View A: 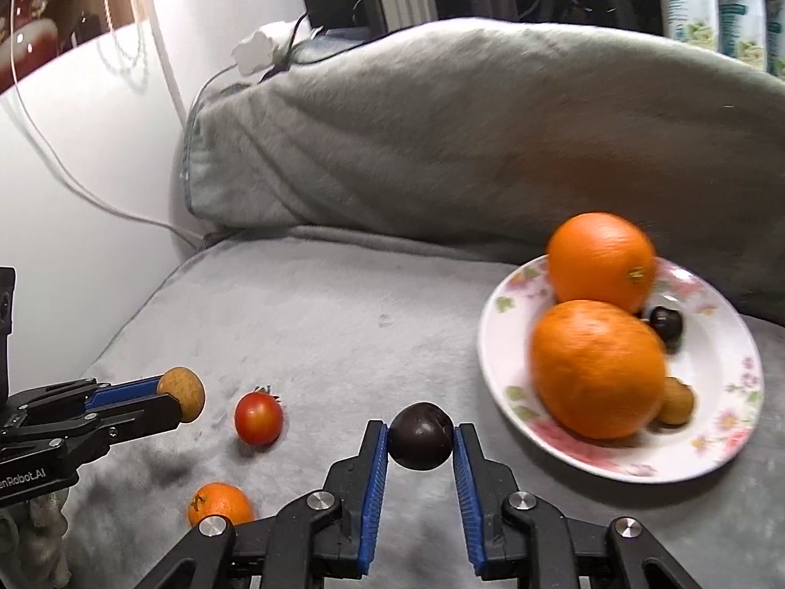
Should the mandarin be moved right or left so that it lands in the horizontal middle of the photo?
right
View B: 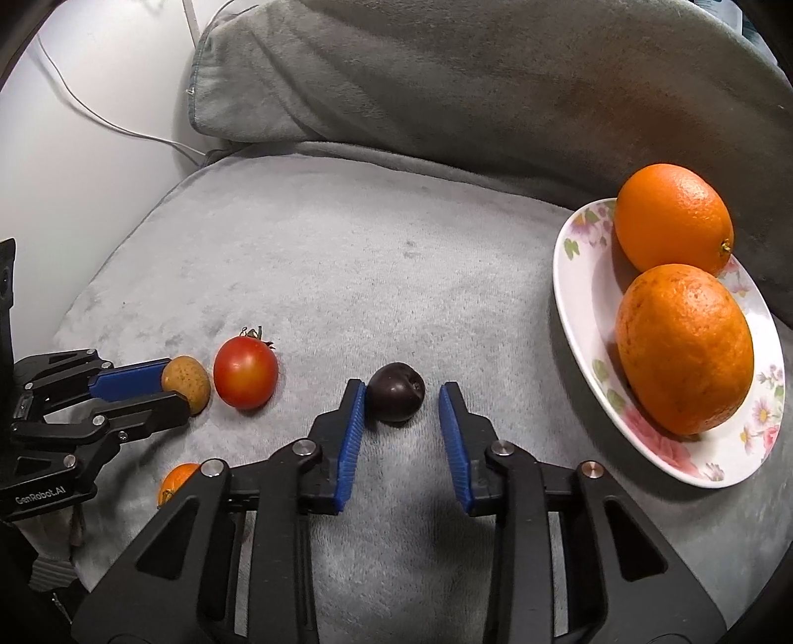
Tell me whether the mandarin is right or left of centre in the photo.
right
